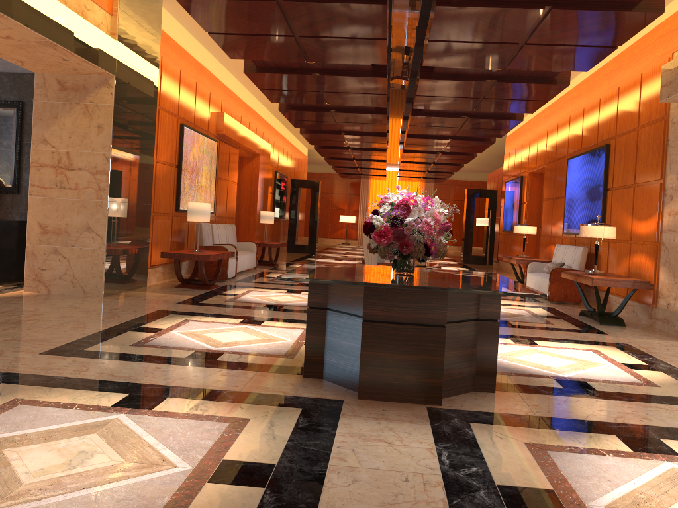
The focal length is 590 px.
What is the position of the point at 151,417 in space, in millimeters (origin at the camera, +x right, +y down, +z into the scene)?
(-992, 993, 3110)

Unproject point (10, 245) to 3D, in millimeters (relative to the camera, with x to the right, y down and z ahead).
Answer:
(-4464, 207, 7982)

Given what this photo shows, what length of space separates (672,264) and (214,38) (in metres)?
6.22

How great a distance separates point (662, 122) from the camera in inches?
295

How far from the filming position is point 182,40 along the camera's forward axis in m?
9.67

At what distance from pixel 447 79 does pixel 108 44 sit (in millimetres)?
4642

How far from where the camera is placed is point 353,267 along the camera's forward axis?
4649mm

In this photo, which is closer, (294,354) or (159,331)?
(294,354)

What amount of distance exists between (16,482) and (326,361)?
6.93 feet

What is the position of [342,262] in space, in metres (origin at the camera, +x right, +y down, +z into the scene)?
(0.10, 0.89, 16.54)

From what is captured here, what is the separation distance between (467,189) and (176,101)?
1215 cm

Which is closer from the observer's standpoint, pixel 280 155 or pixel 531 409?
pixel 531 409

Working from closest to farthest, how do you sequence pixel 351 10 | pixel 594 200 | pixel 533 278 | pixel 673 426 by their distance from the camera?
1. pixel 673 426
2. pixel 351 10
3. pixel 594 200
4. pixel 533 278

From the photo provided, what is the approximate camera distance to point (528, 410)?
143 inches

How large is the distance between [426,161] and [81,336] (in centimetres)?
1547

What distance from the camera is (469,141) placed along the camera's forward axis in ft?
47.0

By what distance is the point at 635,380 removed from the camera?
459 cm

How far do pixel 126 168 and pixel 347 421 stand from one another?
18.3 feet

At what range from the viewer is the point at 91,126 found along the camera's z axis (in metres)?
7.25

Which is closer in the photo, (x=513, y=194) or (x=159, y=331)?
(x=159, y=331)

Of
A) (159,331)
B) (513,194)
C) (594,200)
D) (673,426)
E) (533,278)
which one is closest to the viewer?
(673,426)

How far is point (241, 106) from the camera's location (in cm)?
1358

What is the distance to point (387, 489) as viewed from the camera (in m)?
2.43
